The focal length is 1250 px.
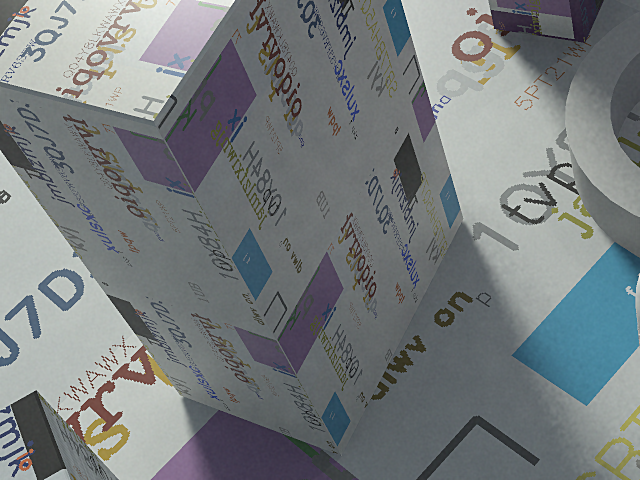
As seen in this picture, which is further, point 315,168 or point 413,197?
point 413,197

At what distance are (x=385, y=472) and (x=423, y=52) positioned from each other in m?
0.18

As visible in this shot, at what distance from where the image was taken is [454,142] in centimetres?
46.2

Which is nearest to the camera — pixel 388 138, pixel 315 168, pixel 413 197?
pixel 315 168

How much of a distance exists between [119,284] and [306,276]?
0.06 meters

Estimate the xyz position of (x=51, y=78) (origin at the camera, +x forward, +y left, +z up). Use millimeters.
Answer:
(286, 61, 37)

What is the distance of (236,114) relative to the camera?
0.972 feet

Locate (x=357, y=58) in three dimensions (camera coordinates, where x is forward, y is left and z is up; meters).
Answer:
(0.342, -0.010, 0.050)

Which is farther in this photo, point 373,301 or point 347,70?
point 373,301

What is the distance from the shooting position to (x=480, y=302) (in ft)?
1.38

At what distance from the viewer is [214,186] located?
0.971 feet

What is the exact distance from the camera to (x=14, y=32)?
0.30 m

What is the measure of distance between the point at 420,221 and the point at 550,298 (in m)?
0.05

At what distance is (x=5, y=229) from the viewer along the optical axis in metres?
0.50

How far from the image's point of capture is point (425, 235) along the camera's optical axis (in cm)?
41.5

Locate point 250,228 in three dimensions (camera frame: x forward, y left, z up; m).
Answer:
(0.315, 0.017, 0.003)

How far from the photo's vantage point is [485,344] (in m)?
0.41

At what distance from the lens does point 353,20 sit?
33.5 cm

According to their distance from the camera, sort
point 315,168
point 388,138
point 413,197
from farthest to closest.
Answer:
1. point 413,197
2. point 388,138
3. point 315,168

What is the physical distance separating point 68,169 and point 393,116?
105 mm

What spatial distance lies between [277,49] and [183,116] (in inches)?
1.52

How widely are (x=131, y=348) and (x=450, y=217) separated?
12.2 centimetres
